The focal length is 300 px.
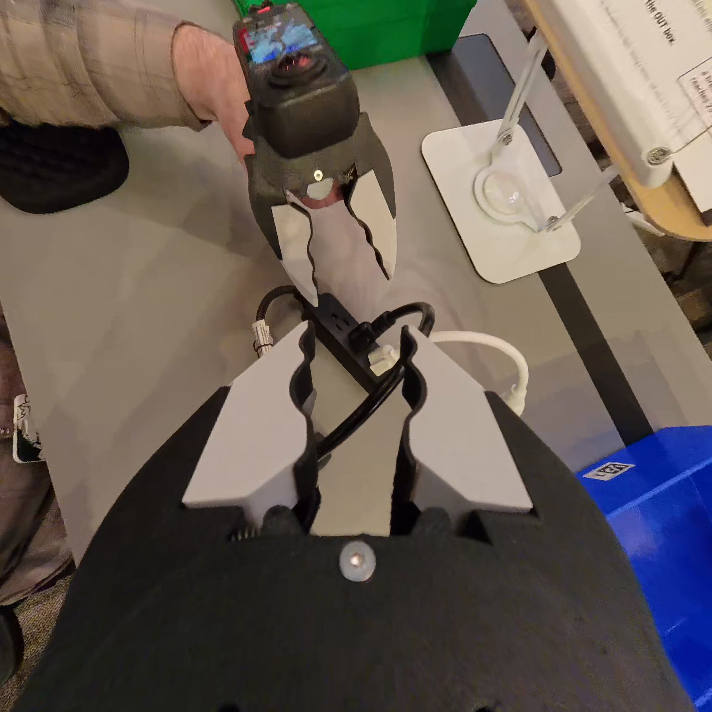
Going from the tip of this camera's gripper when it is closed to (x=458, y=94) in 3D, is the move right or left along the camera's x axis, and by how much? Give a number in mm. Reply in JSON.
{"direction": "right", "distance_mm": 147}

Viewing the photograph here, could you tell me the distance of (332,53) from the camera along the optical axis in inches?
5.09

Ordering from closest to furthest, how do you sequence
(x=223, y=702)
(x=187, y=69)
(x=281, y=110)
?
(x=223, y=702), (x=281, y=110), (x=187, y=69)

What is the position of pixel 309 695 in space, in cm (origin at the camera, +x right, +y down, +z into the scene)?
(-0.6, 4.2, 3.7)

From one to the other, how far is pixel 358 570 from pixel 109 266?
389 millimetres

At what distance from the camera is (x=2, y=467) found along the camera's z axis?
11.17 inches

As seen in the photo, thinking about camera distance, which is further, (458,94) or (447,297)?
(458,94)

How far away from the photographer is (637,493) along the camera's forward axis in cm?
25.2

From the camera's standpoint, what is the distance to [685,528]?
1.155ft

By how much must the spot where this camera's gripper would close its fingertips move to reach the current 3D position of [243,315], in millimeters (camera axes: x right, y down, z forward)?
(-123, -30, 172)

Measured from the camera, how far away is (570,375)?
0.371 meters

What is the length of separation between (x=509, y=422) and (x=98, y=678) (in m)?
0.090

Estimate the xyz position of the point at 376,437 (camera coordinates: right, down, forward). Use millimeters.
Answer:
(22, 87, 321)

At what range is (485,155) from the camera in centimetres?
41.2

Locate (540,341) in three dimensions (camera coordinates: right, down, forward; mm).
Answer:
(231, -18, 374)

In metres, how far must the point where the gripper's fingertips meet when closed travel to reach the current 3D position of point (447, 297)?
0.248

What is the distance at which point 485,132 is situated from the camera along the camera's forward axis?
0.419m

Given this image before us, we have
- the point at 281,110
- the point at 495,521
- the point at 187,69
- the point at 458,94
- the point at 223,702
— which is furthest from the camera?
the point at 458,94

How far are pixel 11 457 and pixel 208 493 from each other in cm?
38.2

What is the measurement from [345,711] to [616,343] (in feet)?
1.627

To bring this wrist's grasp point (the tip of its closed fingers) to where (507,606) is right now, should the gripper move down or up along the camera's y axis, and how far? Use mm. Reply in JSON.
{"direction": "down", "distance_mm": 52}

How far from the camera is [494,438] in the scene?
0.077m

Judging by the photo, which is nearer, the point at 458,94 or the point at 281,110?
the point at 281,110

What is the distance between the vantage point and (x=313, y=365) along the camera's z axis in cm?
32.5

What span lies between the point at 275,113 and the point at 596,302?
0.449 m

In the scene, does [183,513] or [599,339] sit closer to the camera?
[183,513]

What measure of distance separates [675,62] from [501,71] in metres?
0.327
